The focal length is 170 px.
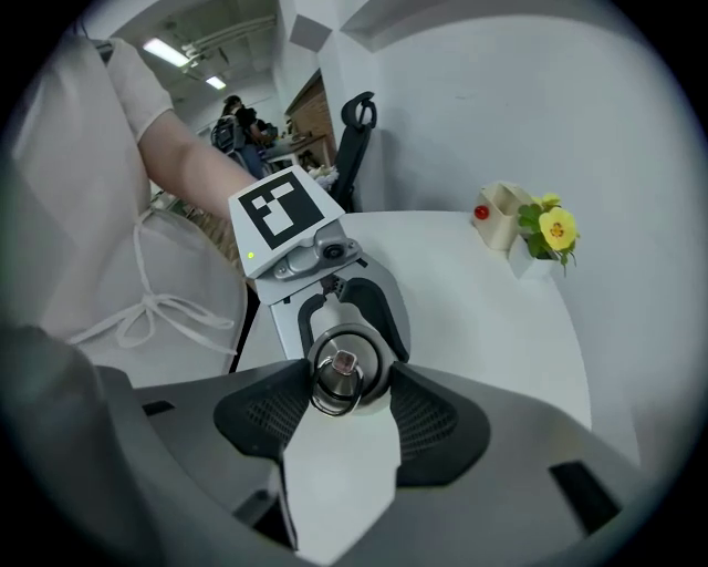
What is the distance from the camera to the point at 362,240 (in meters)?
0.359

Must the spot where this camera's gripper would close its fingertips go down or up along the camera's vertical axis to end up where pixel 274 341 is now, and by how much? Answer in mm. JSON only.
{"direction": "down", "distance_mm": 49}

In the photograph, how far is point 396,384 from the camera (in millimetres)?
83

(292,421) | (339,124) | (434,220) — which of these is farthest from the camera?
(339,124)

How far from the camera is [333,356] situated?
9.1cm

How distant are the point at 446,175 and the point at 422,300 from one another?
2.109 ft

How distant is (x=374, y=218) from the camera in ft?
1.323

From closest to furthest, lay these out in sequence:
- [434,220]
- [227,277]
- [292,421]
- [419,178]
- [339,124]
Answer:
[292,421] → [227,277] → [434,220] → [419,178] → [339,124]

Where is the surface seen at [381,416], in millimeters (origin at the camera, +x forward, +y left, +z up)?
(171, -32, -170)

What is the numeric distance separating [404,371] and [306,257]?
109 mm

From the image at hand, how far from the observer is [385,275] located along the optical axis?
162 millimetres

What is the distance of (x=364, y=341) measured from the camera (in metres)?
0.096

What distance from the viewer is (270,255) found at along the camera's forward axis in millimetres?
113

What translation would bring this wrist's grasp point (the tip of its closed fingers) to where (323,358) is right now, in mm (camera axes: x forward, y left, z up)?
(-13, 12, 6)

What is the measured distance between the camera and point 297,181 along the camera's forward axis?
12.3 centimetres

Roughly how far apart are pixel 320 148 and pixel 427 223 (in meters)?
2.592

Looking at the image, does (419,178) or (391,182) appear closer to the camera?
(419,178)

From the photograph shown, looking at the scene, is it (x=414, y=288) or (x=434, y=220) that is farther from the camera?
(x=434, y=220)

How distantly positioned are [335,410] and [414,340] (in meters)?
0.172

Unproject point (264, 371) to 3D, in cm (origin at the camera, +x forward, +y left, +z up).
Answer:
(6.7, 4.2, -4.3)

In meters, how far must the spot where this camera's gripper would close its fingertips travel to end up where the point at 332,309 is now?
0.169

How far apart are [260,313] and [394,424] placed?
0.276m

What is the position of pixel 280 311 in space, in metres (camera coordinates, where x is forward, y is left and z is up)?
(0.134, 0.063, -0.028)

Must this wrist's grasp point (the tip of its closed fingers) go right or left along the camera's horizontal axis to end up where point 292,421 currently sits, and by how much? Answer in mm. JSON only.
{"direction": "left", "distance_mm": 27}

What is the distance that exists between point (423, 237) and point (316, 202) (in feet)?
0.913

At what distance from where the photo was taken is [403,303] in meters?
0.154

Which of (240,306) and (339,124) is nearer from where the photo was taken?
(240,306)
